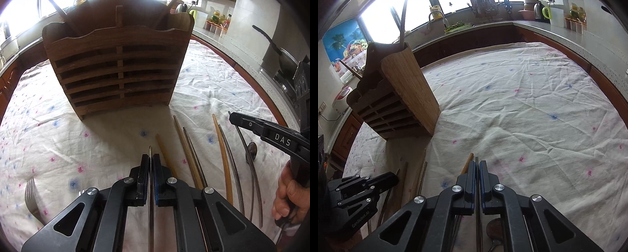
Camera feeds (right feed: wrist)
<question>is the point at <449, 139> further away than 30 cm from cam
Return a boolean.</question>
<answer>false</answer>
<question>Guess how far the point at <382, 157> is from the lens. A rough figure will do. Tell me briefly.</question>
<answer>Depth: 20 cm.</answer>
<question>Which one is deeper in the image, the point at <502, 188> or the point at <452, 137>? Answer in a sentence.</question>
<answer>The point at <452, 137> lies farther out.</answer>
<question>How much larger is the depth of the point at <456, 70> than that of the point at <449, 148>? A rough figure will do. Answer in a sentence.</question>
<answer>I'd say 16 cm.</answer>
<question>In this picture, how far from the camera is the point at <436, 54>? A rough figure will do. Answer in a sentence.</question>
<answer>The camera is 103 cm from the point at <436, 54>.</answer>
